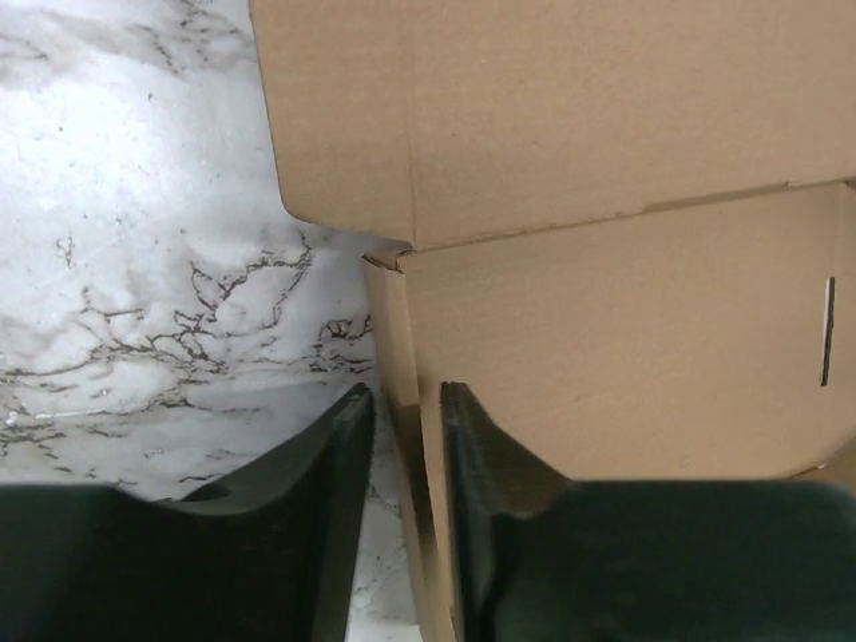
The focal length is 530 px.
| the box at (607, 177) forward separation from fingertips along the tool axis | 3.5 cm. |
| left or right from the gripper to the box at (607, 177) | Right. |
